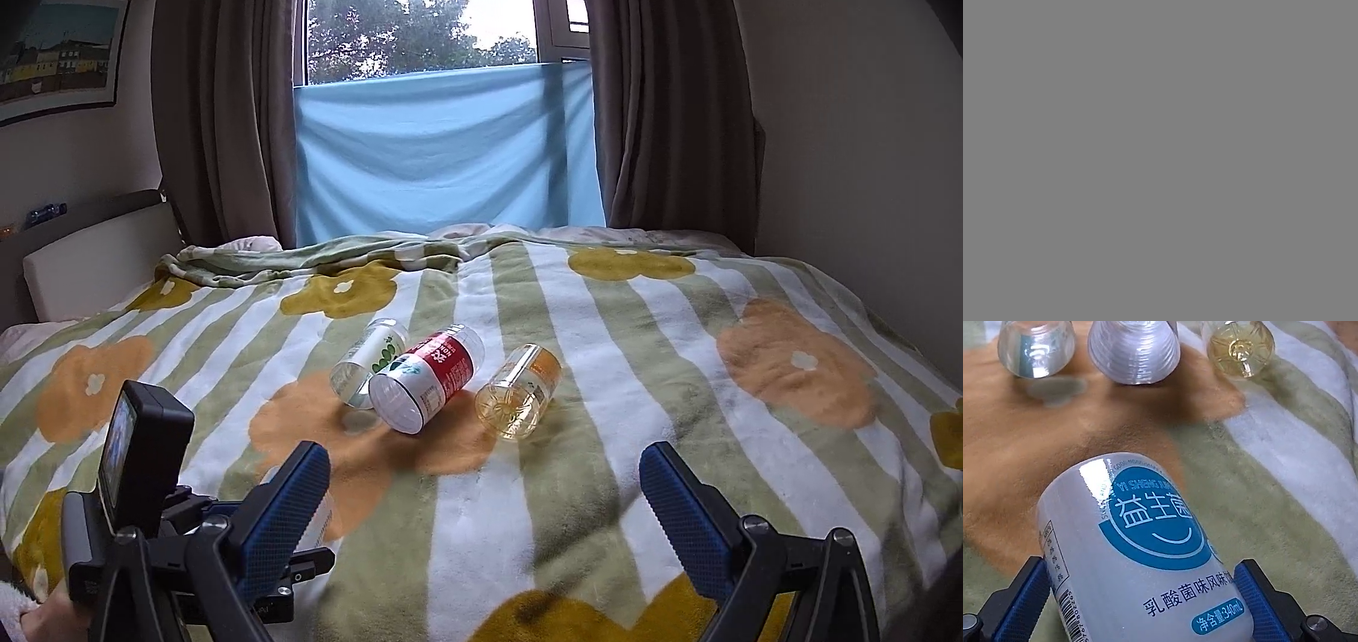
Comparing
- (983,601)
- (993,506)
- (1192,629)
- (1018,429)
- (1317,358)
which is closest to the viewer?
(1192,629)

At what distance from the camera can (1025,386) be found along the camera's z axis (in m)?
0.214

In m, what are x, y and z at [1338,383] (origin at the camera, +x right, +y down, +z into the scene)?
(0.218, -0.119, 0.310)

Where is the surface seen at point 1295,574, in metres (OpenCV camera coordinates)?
(0.076, 0.051, 0.151)

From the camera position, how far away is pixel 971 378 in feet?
0.704

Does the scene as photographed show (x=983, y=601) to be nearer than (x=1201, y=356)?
Yes

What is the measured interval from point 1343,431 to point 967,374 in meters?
0.353

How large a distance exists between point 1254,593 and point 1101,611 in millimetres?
48

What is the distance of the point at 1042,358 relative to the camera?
0.214 metres

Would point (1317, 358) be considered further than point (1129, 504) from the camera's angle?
Yes

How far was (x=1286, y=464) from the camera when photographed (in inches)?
8.25

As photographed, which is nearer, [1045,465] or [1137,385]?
[1045,465]

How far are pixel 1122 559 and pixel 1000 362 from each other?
23.7cm

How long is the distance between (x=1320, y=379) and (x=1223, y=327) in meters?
0.150

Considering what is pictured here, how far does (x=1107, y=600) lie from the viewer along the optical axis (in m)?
0.077

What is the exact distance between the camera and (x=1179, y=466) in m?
0.193

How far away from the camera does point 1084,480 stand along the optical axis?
10.0cm

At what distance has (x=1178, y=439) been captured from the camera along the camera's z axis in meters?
0.206

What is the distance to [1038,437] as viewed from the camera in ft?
0.601

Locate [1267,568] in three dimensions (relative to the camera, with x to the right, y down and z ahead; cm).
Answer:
(5.9, 4.7, 15.3)

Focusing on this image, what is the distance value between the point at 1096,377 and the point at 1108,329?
0.042m

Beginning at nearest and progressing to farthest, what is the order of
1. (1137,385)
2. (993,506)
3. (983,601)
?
1. (983,601)
2. (993,506)
3. (1137,385)

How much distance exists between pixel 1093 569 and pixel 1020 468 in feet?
0.359
